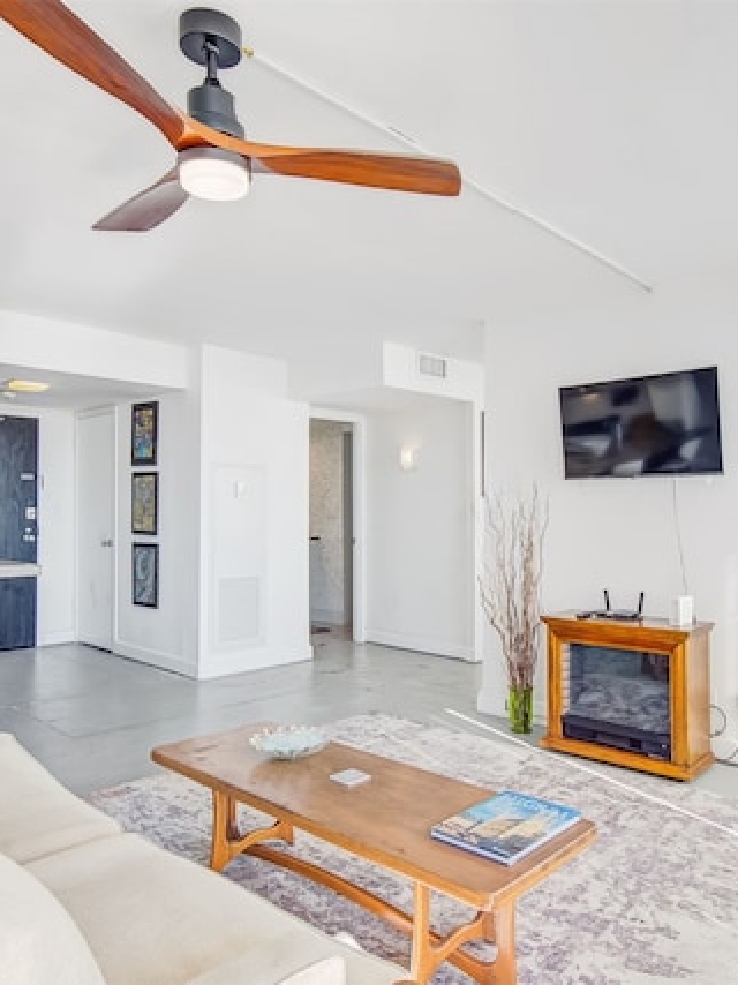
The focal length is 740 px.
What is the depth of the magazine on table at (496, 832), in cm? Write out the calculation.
Opposite edges: (430, 834), (580, 814)
Real size ~ 39.3 cm
Size in the image = sqrt((580 - 430)**2 + (834 - 814)**2) = 151 px
Depth = focal length * real size / size in the image = 740 * 39.3 / 151 = 192.6 cm
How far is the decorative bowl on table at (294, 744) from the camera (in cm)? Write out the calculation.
Opposite edges: (250, 746), (329, 739)
Real size ~ 26.7 cm
Size in the image = sqrt((329 - 250)**2 + (746 - 739)**2) = 79 px
Depth = focal length * real size / size in the image = 740 * 26.7 / 79 = 250.1 cm
